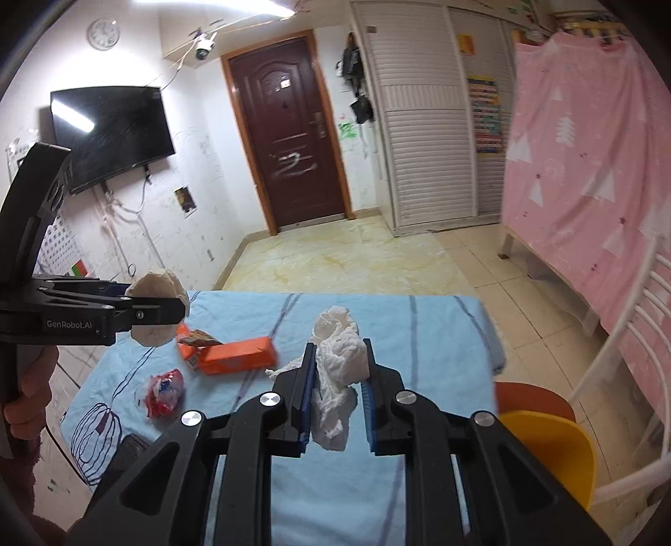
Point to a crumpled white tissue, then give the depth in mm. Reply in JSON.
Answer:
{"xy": [338, 370], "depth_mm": 94}

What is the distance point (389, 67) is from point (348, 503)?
2088 mm

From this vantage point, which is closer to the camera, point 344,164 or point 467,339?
point 467,339

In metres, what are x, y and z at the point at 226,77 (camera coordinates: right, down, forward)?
(-1.036, -1.959, 1.653)

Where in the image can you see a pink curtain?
[587,147]

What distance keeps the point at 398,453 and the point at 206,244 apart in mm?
2087

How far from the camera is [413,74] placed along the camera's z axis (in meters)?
1.325

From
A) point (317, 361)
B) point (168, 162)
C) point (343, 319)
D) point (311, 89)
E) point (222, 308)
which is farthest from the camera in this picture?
point (311, 89)

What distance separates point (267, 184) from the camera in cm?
238.5

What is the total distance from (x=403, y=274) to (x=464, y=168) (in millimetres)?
1051

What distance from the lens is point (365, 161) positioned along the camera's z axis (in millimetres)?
2272

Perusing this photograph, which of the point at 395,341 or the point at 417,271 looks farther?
the point at 417,271

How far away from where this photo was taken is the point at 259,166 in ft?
7.460

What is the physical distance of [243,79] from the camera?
67.90 inches

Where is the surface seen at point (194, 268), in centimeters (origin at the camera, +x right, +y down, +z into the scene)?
(-100.9, -13.0, 162.9)

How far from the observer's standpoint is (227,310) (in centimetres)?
36.3

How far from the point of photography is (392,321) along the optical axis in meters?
0.284

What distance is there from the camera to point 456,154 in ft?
5.493

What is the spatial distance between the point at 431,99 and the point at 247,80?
1665 millimetres
